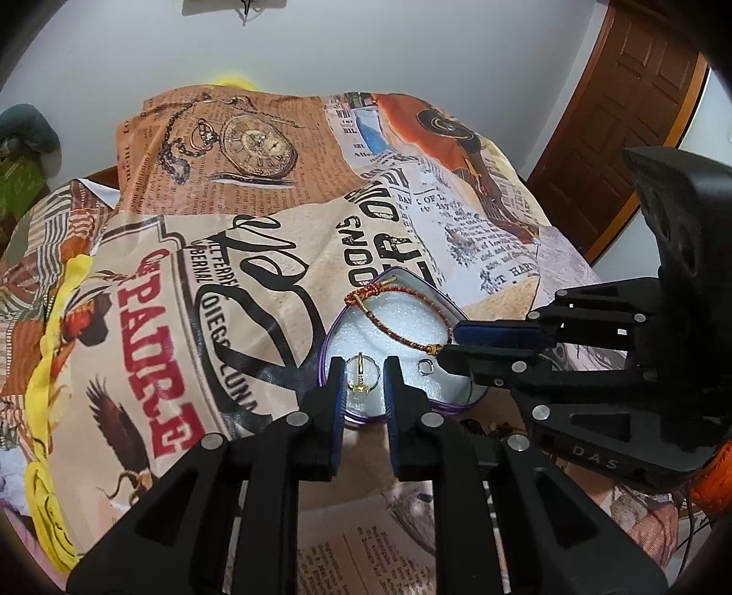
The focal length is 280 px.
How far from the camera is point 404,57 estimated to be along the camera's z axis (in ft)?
3.157

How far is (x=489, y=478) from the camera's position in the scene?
0.206 ft

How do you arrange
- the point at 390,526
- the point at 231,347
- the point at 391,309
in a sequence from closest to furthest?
the point at 390,526
the point at 231,347
the point at 391,309

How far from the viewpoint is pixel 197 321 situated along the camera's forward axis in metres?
0.155

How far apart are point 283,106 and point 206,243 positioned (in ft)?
1.401

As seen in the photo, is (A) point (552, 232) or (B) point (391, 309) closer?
(B) point (391, 309)

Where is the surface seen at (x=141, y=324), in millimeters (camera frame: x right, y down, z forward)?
(-144, 19, 136)

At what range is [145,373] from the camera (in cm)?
12.2

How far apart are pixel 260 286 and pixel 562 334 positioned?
0.194 meters

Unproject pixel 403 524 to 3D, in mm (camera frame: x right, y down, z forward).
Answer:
(21, 130, 119)

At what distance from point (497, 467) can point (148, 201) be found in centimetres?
39.8

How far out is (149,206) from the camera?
0.840 feet

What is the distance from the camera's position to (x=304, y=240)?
0.251 metres

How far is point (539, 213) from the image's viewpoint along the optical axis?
0.492m

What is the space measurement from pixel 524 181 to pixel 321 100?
1.931 m

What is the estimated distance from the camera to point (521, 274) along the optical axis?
22.7cm

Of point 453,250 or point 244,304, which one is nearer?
point 244,304

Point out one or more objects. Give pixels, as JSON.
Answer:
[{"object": "rings", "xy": [362, 373]}]
